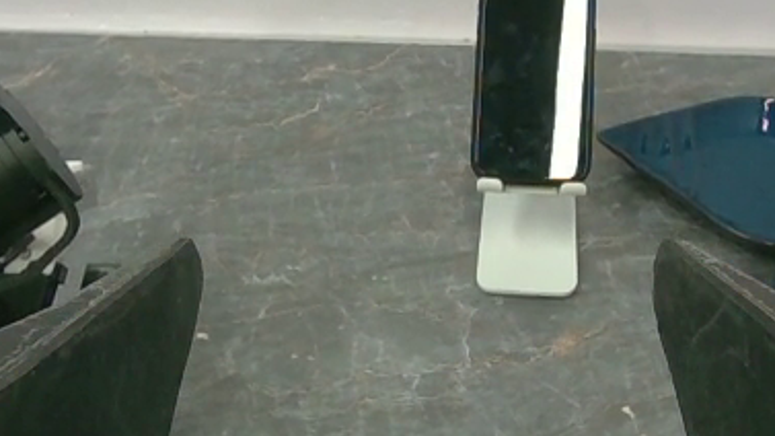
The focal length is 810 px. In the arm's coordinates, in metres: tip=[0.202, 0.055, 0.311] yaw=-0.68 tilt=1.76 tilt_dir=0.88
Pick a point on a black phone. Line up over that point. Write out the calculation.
Black phone: pixel (531, 138)
Where the gripper would land: below the picture
Error right in the picture ≈ 0.054 m
Error up in the picture ≈ 0.291 m
Picture right, in the arm's axes = (cos(yaw), sin(yaw)) = (cos(-0.68), sin(-0.68)) = (0.778, -0.629)
Picture up, in the arm's axes = (-sin(yaw), cos(yaw)) = (0.629, 0.778)
Move = error right × picture right + error up × picture up = 0.054 × (0.778, -0.629) + 0.291 × (0.629, 0.778) = (0.225, 0.192) m
Goal = tip + move = (0.202, 0.055) + (0.225, 0.192) = (0.427, 0.247) m
Distance to move = √(0.225² + 0.192²) = 0.296 m
Lined up to begin with (within 0.02 m)? 0.296 ≥ 0.02, so no
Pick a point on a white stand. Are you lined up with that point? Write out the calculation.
White stand: pixel (527, 231)
Where the gripper would land: below the picture
Error right in the picture ≈ 0.052 m
Error up in the picture ≈ 0.295 m
Picture right, in the arm's axes = (cos(yaw), sin(yaw)) = (cos(-0.68), sin(-0.68)) = (0.778, -0.629)
Picture up, in the arm's axes = (-sin(yaw), cos(yaw)) = (0.629, 0.778)
Move = error right × picture right + error up × picture up = 0.052 × (0.778, -0.629) + 0.295 × (0.629, 0.778) = (0.226, 0.197) m
Goal = tip + move = (0.202, 0.055) + (0.226, 0.197) = (0.428, 0.252) m
Distance to move = √(0.226² + 0.197²) = 0.300 m
Lined up (within 0.02 m)? 0.300 ≥ 0.02, so no
